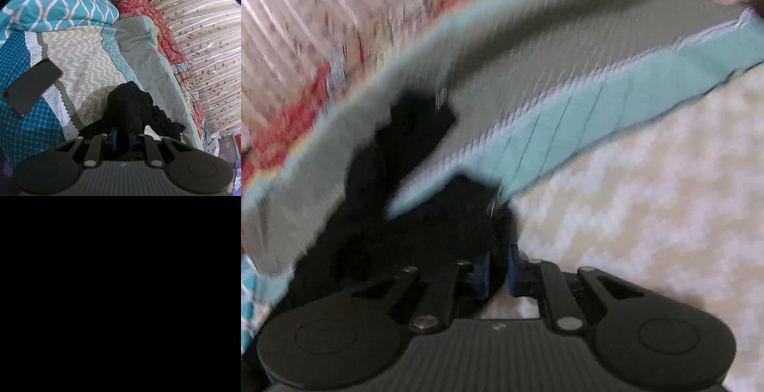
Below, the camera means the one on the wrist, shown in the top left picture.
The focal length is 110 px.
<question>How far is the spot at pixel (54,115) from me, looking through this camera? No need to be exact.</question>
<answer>8 in</answer>
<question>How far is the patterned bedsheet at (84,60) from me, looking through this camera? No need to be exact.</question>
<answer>13 in</answer>
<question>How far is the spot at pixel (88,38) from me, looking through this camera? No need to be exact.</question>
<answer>14 in</answer>
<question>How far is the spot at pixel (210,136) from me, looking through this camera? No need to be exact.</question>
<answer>43 in</answer>
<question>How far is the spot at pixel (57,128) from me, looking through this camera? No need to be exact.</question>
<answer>8 in</answer>
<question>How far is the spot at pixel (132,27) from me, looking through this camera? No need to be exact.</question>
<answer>20 in</answer>
